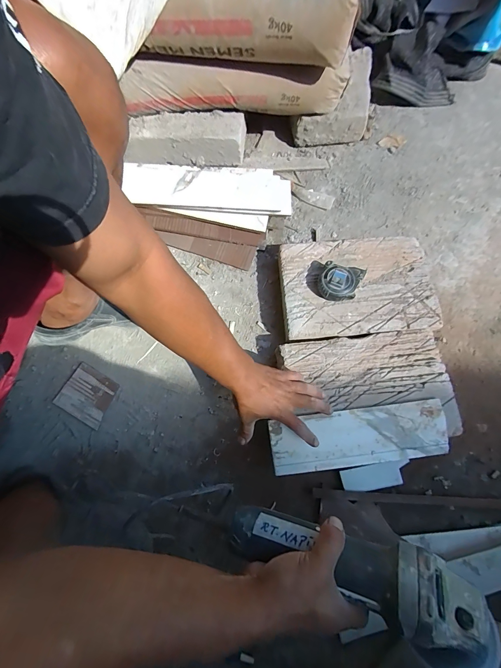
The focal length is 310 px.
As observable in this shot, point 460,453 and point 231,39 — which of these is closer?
point 231,39

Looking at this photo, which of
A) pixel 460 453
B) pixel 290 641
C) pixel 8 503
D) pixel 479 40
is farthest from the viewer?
pixel 479 40

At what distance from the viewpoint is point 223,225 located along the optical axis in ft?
2.24

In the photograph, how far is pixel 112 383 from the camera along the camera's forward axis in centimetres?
61.3

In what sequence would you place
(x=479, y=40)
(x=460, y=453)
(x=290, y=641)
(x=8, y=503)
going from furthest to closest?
(x=479, y=40), (x=460, y=453), (x=290, y=641), (x=8, y=503)

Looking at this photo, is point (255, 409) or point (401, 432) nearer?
point (255, 409)

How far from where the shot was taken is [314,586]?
0.29m

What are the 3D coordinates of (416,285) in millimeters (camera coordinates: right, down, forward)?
(325, -96, 614)

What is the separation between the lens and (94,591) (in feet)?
0.80

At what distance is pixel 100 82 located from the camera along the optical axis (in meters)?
0.27

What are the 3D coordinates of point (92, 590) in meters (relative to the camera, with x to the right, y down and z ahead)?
(-0.123, 0.200, 0.244)

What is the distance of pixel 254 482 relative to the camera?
0.59 metres

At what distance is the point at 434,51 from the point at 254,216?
0.61 m

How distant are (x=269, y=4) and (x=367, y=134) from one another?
375 millimetres

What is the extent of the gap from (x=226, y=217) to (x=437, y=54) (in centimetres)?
67.6

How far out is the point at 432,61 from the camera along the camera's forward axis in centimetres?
76.2

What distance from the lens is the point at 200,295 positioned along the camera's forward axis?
0.37 m

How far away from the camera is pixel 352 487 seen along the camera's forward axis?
1.911ft

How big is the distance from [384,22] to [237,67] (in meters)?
0.46

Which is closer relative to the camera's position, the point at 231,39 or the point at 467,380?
the point at 231,39

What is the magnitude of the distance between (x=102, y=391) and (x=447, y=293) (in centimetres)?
74.7

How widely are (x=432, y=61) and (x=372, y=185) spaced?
13.63 inches

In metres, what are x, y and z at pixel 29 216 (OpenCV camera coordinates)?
(-0.148, -0.079, 0.210)
